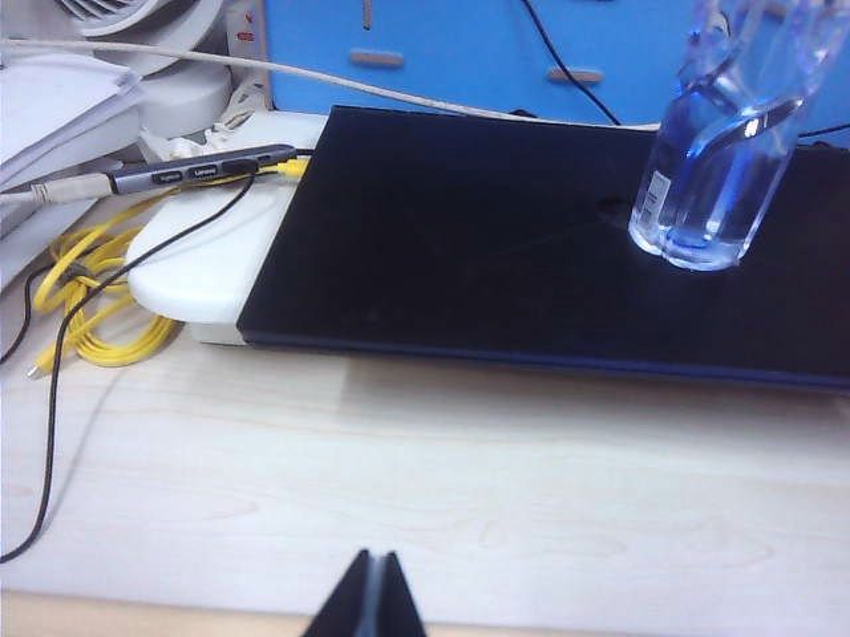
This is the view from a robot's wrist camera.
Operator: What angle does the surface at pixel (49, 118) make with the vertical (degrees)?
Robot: 84
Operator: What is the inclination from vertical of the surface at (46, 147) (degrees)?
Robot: 14
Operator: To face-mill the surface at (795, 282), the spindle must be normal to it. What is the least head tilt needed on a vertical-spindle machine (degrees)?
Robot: 2
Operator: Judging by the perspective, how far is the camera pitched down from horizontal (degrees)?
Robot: 38
